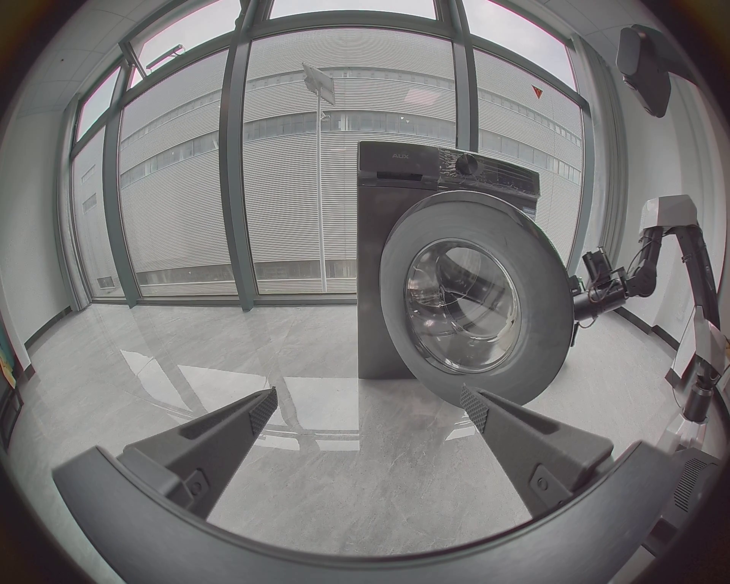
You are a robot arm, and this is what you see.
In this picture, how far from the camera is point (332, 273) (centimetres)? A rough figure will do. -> 136 cm
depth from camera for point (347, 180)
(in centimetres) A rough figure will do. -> 111 cm
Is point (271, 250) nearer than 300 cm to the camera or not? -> yes
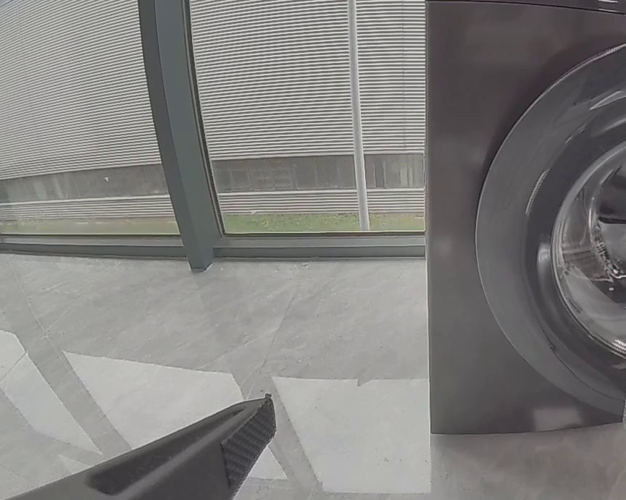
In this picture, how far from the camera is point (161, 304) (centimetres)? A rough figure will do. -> 122 cm
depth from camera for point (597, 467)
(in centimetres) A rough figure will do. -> 49 cm
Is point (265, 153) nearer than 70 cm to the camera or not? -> no
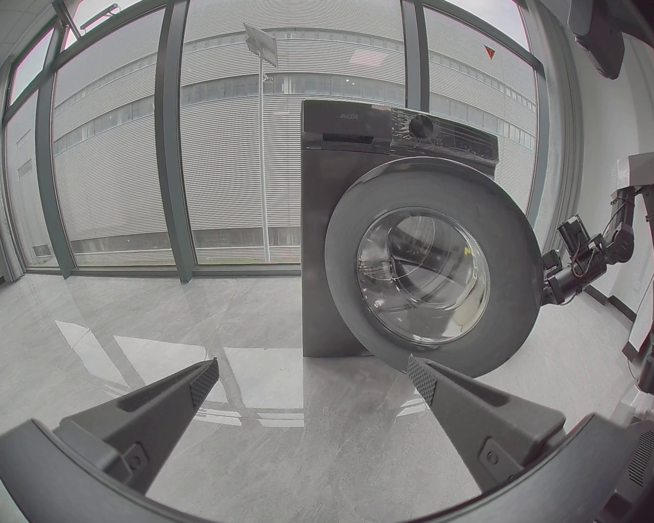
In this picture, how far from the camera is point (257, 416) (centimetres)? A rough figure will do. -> 51 cm
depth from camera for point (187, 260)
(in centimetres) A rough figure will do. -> 117 cm
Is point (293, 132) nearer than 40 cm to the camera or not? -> no
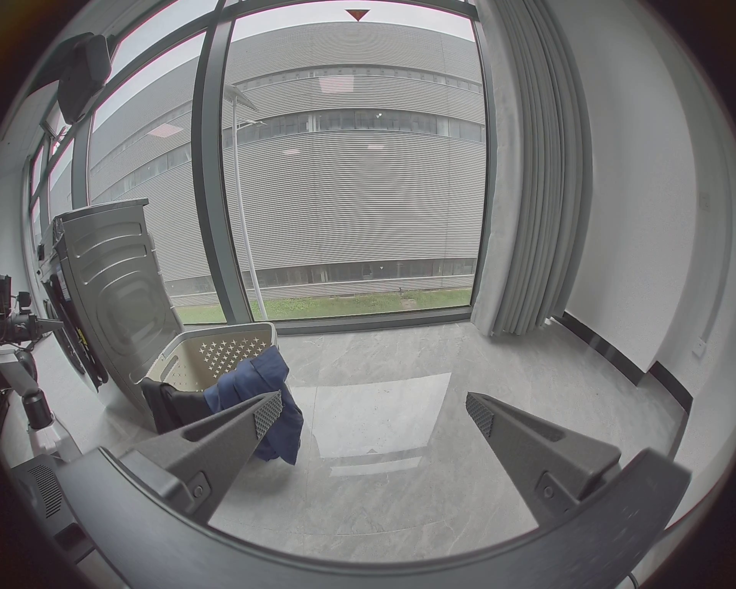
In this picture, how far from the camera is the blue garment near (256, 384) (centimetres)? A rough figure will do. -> 36 cm
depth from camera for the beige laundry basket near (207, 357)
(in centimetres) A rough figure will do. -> 56 cm
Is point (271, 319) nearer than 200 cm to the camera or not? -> yes
